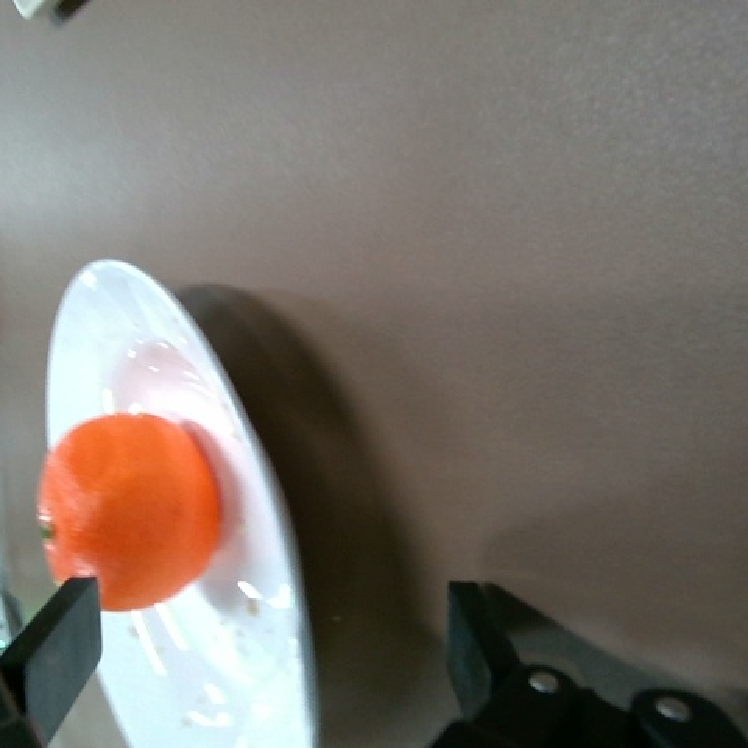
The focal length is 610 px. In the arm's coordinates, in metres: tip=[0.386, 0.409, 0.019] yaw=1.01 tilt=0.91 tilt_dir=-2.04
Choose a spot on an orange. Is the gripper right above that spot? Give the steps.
Orange: at (130, 507)
Where the gripper would land: (361, 561)
Gap right in the image ≈ -0.060 m
Gap up in the image ≈ 0.012 m
Image right, in the arm's axes = (cos(yaw), sin(yaw)) = (cos(1.01), sin(1.01)) = (0.532, 0.847)
Image up, in the arm's axes = (-sin(yaw), cos(yaw)) = (-0.847, 0.532)
Move = gap right × image right + gap up × image up = -0.060 × (0.532, 0.847) + 0.012 × (-0.847, 0.532) = (-0.042, -0.044) m
Goal = tip + move = (0.386, 0.409) + (-0.042, -0.044) = (0.344, 0.365) m
Length of the move = √((-0.042)² + (-0.044)²) = 0.061 m
Lined up (within 0.02 m)? 0.061 ≥ 0.02, so no
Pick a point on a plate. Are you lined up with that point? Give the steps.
Plate: at (209, 669)
Where the gripper would land: (361, 561)
Gap right in the image ≈ -0.083 m
Gap up in the image ≈ -0.080 m
Image right, in the arm's axes = (cos(yaw), sin(yaw)) = (cos(1.01), sin(1.01)) = (0.532, 0.847)
Image up, in the arm's axes = (-sin(yaw), cos(yaw)) = (-0.847, 0.532)
Move = gap right × image right + gap up × image up = -0.083 × (0.532, 0.847) + (-0.080) × (-0.847, 0.532) = (0.024, -0.113) m
Goal = tip + move = (0.386, 0.409) + (0.024, -0.113) = (0.410, 0.296) m
Length of the move = √(0.024² + (-0.113)²) = 0.116 m
Lined up (within 0.02 m)? 0.116 ≥ 0.02, so no
